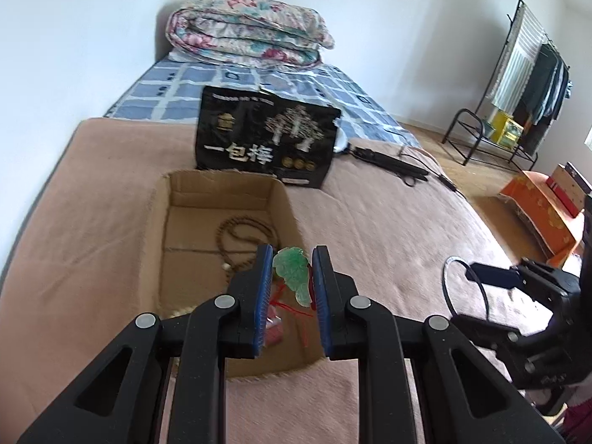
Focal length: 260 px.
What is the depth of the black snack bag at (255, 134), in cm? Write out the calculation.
Physical size ≈ 22.8 cm
Edges: (198, 125), (332, 148)
Apparent size = √((332 − 198)² + (148 − 125)²) = 136 px
Distance from the camera = focal length × physical size ÷ apparent size = 260 × 22.8 ÷ 136 = 43.6 cm
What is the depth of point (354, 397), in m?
0.208
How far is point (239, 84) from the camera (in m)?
0.842
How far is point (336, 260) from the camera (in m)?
0.358
